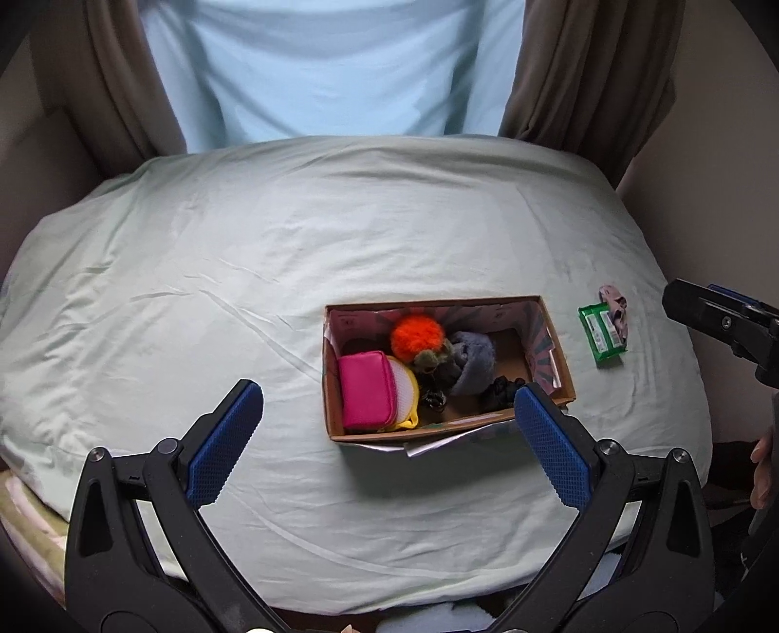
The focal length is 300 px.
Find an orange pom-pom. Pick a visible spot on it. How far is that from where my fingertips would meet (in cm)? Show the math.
Where the fingertips would meet: at (388, 387), depth ≈ 13.1 cm
Orange pom-pom: at (417, 332), depth ≈ 37.4 cm
Ahead = object depth - fingertip depth = 37.4 - 13.1 = 24.3 cm
Right of the fingertips ≈ 3.7 cm
Down from the fingertips ≈ -0.5 cm
Total distance = √(ahead² + right² + down²) = √(24.3² + 3.7² + (-0.5)²) = 24.6 cm
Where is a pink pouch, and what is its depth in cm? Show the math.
Location: (369, 392)
Edge pixels: (342, 393), (396, 389)
Span in the image = √((396 - 342)² + (393 - 389)²) = 54 px
True span ≈ 6.4 cm
Depth = focal length × true span / span in the image = 300 × 6.4 / 54 = 35.6 cm
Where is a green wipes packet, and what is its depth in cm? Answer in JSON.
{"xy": [607, 344], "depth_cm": 43.4}
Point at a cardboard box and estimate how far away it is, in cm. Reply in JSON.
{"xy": [517, 324], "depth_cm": 43.8}
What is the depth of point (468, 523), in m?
0.296
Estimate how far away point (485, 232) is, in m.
0.577
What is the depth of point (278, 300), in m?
0.457
